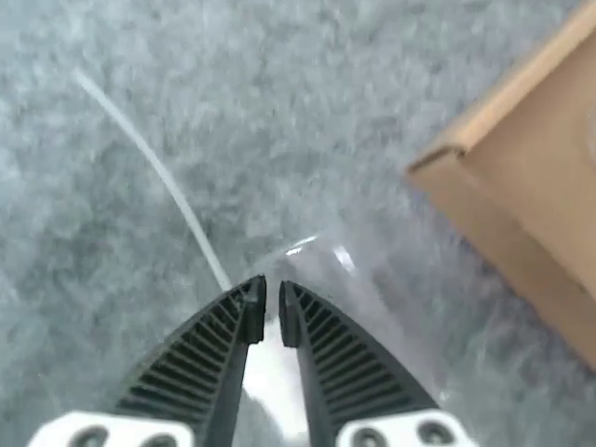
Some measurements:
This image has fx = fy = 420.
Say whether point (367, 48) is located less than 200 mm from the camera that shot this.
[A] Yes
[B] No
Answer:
[A]
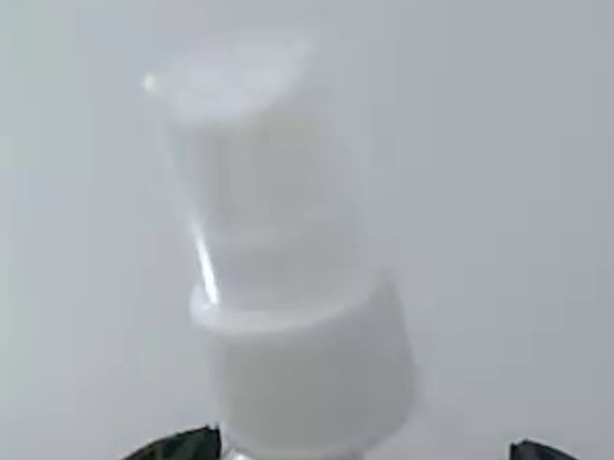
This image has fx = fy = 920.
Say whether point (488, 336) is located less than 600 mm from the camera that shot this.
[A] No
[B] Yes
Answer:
[B]
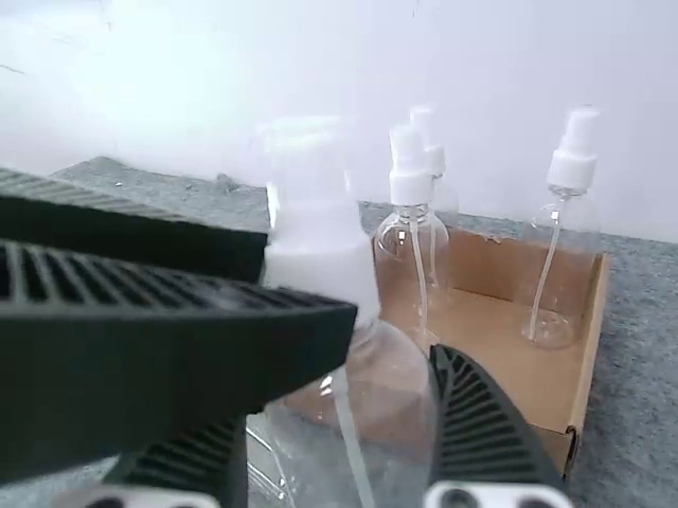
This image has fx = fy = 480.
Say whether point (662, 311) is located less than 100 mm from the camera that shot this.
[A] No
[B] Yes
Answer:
[A]
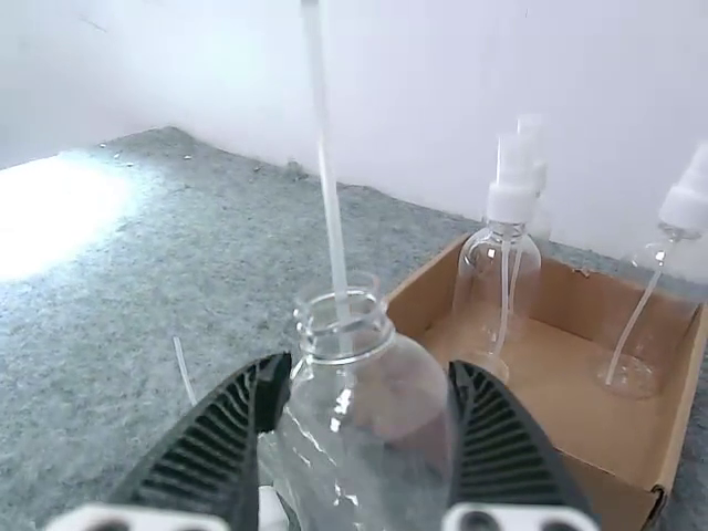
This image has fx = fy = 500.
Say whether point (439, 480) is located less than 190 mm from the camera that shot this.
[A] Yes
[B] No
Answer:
[A]
